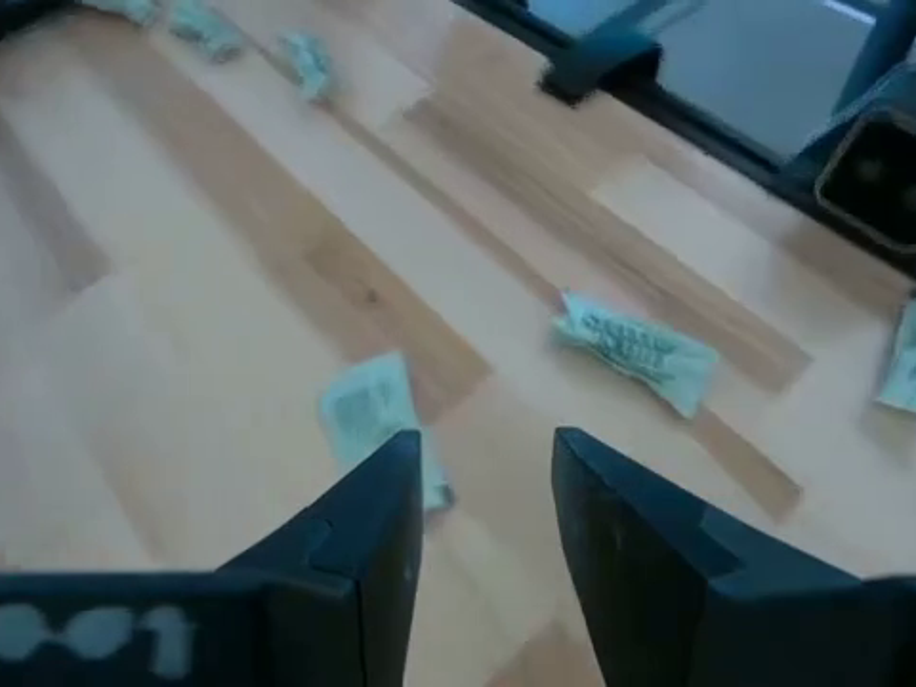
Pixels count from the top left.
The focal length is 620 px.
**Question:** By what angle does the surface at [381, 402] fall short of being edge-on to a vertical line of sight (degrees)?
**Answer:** 87°

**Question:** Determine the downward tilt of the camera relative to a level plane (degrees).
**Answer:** 59°

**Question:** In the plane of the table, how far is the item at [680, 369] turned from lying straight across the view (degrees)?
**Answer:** 29°

